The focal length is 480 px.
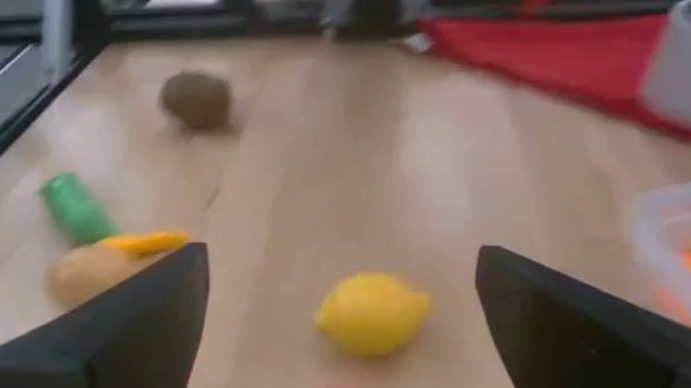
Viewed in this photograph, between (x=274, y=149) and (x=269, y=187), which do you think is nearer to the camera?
(x=269, y=187)

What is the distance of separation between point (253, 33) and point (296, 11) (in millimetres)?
58

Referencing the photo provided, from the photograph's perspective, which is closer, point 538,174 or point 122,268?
point 122,268

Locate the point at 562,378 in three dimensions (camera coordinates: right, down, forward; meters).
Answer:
(0.035, 0.030, 0.082)

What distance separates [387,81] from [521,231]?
8.70 inches

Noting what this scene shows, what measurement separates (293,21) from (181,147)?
0.236m

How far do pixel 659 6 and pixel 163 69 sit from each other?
0.543 metres

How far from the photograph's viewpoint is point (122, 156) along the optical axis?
1.360 feet

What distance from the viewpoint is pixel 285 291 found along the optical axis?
0.985 ft

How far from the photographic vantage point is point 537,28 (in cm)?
52.0

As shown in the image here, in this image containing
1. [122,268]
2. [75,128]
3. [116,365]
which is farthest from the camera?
[75,128]

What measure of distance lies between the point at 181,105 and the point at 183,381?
0.366 metres

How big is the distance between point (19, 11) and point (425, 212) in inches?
25.95

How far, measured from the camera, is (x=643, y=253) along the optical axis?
23.5 centimetres

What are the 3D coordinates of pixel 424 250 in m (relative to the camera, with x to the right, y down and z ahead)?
(0.051, 0.037, 0.322)

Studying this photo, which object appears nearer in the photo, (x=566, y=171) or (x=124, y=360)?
(x=124, y=360)

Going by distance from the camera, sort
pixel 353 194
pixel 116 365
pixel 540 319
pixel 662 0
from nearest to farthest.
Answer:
pixel 116 365 < pixel 540 319 < pixel 353 194 < pixel 662 0

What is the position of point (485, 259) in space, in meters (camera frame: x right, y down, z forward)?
(0.031, 0.014, 0.109)

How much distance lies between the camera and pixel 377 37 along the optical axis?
21.92 inches

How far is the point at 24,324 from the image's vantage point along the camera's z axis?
0.936ft

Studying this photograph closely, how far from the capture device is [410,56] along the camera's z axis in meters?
0.521

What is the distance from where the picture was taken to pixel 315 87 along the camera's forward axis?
48.5cm

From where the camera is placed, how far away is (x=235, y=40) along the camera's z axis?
0.580 meters
